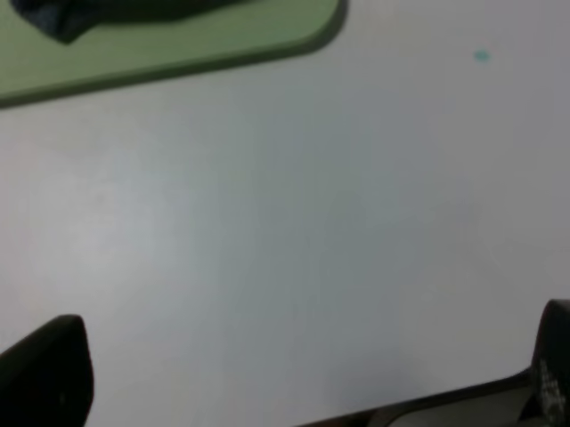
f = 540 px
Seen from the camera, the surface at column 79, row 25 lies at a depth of 35cm.
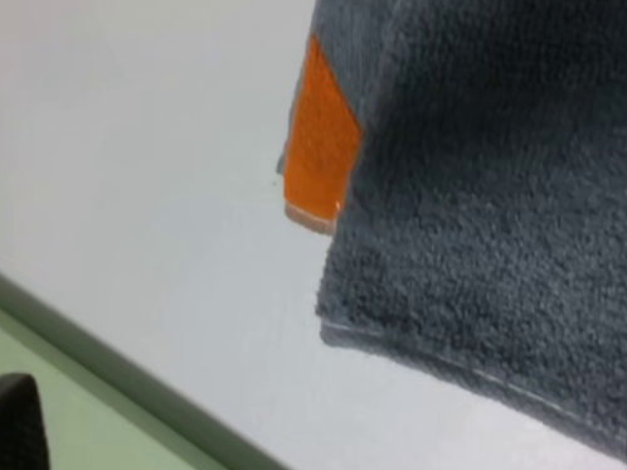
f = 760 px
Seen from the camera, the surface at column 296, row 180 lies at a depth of 21cm.
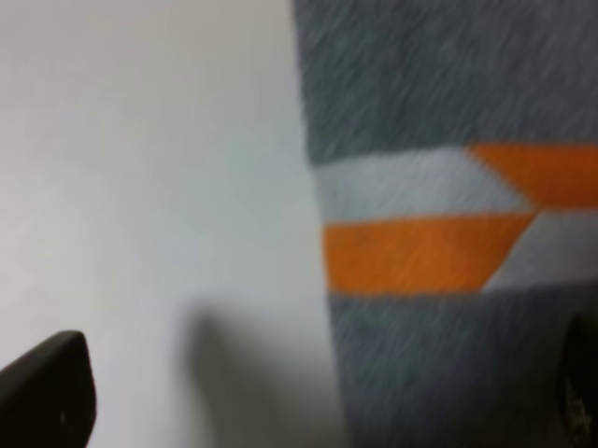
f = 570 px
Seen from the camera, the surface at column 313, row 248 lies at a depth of 17cm.
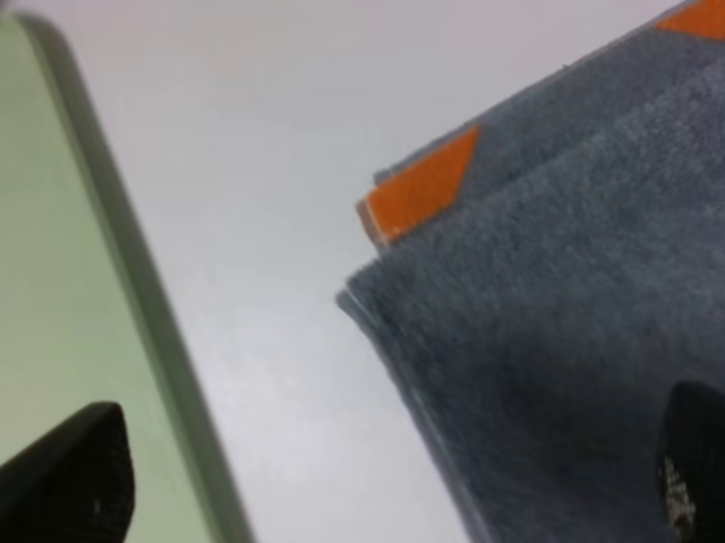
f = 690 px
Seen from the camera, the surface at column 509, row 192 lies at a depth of 23cm.
